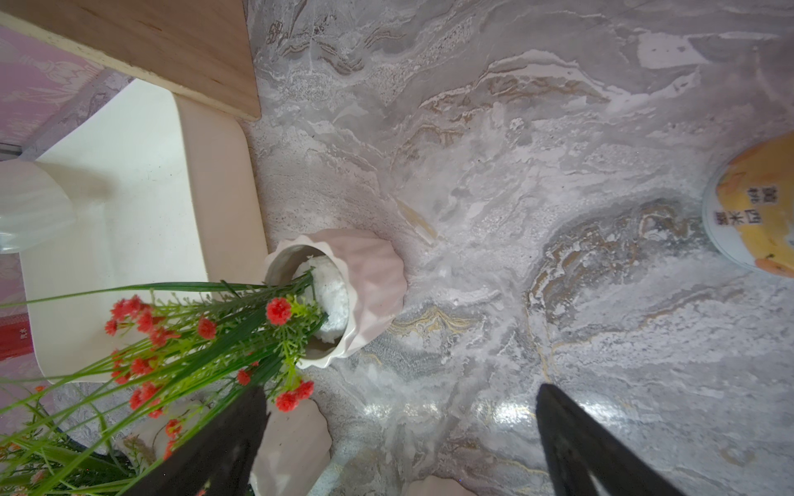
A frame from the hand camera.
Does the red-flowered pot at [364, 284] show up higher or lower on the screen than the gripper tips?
Higher.
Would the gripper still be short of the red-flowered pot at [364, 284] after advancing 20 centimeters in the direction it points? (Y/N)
N.
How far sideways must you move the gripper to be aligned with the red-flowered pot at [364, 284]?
2.3 centimeters left.
